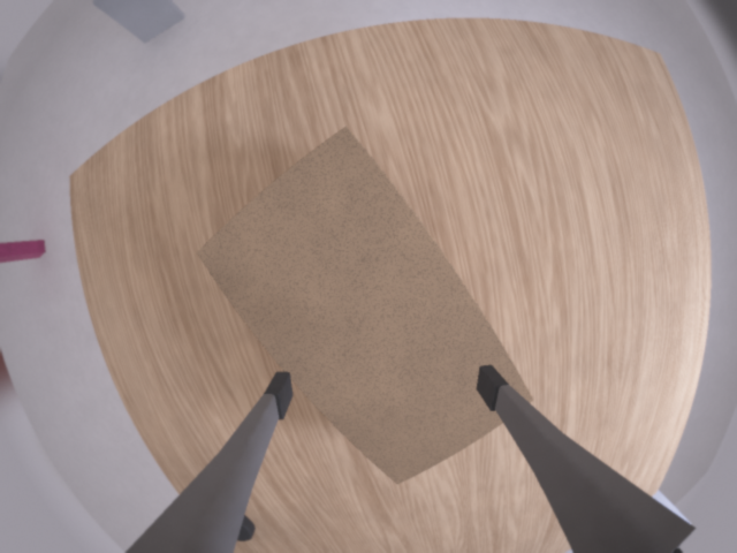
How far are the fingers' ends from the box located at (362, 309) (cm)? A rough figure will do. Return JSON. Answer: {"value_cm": 6}
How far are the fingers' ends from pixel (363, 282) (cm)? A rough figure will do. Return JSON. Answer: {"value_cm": 7}
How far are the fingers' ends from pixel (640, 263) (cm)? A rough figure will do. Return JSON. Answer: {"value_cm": 37}
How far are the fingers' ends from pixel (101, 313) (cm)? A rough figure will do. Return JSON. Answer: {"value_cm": 41}
